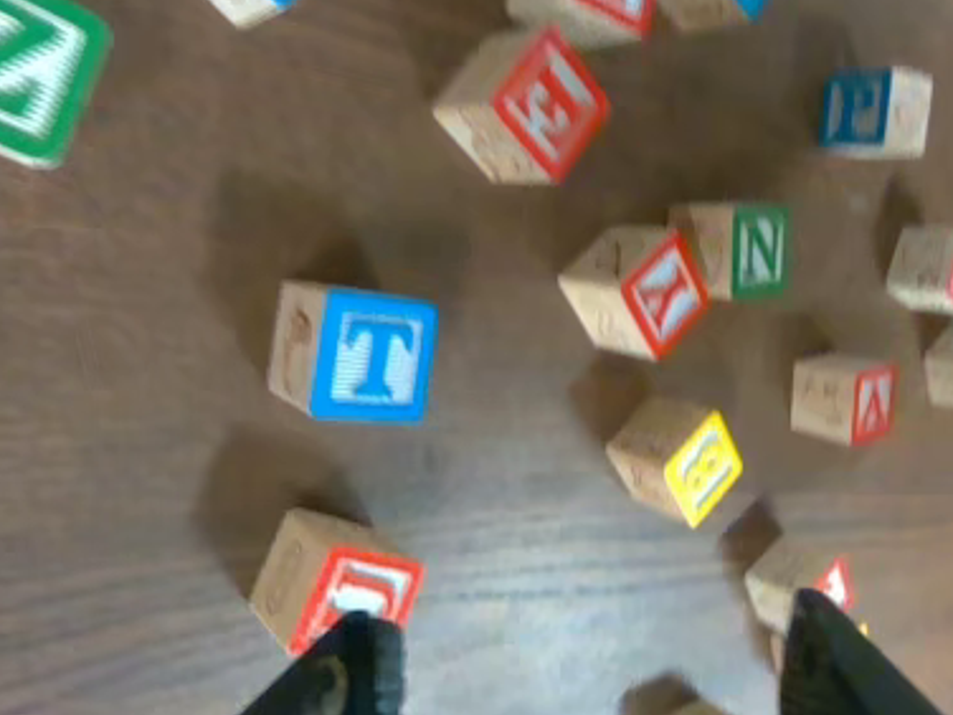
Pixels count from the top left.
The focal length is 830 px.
Operator: Looking at the cube at pixel (353, 335), how wide is it, in cm? Round it. Digits only.
Robot: 4
Operator: The cube at pixel (353, 335) — depth, in cm? Round it. Digits only.
Robot: 20
